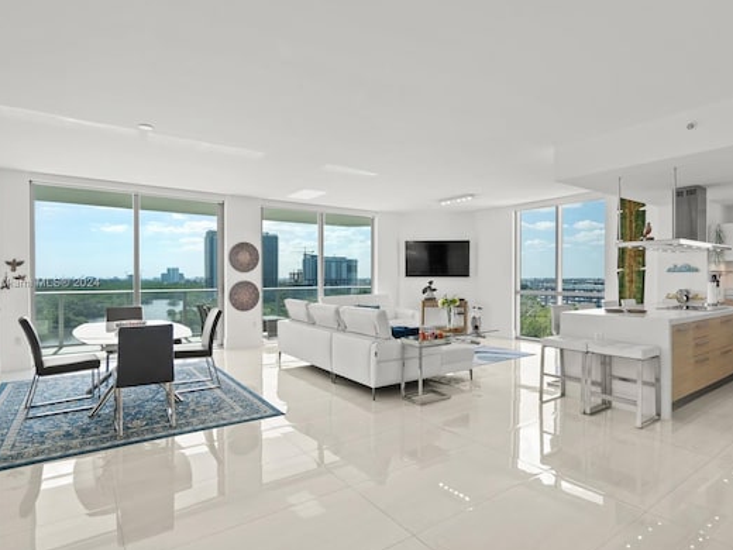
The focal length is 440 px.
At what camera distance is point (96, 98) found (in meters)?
3.54

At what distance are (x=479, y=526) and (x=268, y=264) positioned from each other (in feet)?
23.1

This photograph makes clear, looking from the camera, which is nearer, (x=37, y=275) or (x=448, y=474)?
(x=448, y=474)

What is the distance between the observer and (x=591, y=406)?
428 cm

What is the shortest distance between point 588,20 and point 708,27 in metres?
0.71

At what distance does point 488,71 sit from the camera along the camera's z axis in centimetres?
307

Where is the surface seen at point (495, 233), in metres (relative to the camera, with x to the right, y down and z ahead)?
(2.76, -0.88, 9.33)

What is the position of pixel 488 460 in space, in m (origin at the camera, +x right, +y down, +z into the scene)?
(0.87, 1.32, 3.08)

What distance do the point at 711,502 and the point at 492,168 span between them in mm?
4328

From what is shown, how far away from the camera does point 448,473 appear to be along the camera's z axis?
2878 mm

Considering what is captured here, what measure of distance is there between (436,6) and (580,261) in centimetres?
680

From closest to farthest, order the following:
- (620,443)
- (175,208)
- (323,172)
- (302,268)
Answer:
(620,443) → (323,172) → (175,208) → (302,268)

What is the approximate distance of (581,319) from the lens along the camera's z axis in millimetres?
4666

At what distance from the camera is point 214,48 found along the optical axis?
2793mm

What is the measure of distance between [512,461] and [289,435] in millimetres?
1743

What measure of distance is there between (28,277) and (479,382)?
20.9ft

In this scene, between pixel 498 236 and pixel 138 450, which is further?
pixel 498 236

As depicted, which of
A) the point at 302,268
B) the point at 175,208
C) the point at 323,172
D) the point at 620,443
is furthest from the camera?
the point at 302,268

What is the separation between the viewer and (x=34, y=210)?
6483 millimetres

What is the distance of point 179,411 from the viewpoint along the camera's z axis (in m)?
4.17

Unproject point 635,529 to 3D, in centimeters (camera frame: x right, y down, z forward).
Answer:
(138, 131, 221)

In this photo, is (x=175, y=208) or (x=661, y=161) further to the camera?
(x=175, y=208)

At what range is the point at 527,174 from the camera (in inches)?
241
